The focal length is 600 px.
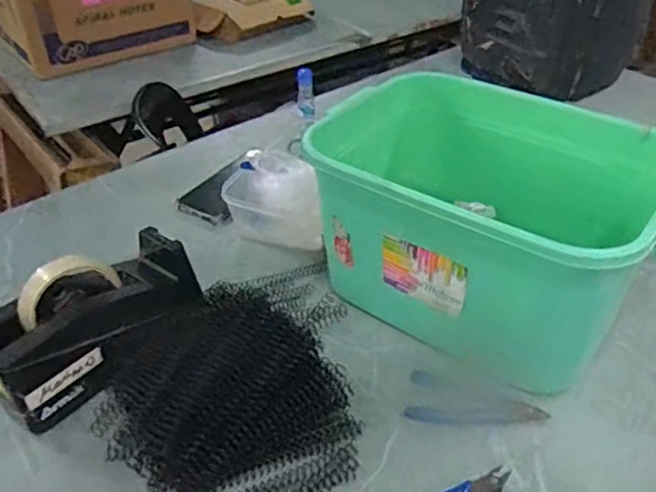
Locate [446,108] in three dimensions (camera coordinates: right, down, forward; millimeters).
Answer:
(141, -163, 708)

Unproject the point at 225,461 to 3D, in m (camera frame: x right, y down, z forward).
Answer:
(-0.083, 0.176, 0.499)

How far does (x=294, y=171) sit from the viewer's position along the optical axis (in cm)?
78.9

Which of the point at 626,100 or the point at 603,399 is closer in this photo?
the point at 603,399

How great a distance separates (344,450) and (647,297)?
391 mm

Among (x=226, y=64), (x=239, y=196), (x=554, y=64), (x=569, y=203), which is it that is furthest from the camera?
(x=226, y=64)

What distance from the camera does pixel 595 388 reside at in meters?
0.565

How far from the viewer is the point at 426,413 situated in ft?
1.820

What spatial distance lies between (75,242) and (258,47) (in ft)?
3.995

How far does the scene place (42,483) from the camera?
1.771ft

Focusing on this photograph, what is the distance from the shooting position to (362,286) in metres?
0.643

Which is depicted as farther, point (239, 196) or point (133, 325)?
point (239, 196)

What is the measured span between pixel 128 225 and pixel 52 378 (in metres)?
0.311

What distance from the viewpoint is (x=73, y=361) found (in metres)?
0.567

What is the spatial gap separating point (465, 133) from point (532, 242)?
254 mm

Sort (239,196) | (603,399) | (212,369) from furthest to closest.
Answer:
(239,196) > (603,399) > (212,369)

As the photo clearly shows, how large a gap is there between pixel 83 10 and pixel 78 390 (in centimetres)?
143.6

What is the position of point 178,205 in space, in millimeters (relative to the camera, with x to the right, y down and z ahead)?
(-211, -58, 868)

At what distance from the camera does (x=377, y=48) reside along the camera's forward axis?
5.796ft

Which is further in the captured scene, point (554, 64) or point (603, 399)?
point (554, 64)

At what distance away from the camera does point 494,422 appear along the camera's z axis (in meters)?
0.545

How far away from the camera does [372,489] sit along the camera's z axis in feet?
1.646

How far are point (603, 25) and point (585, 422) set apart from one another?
74.0 cm
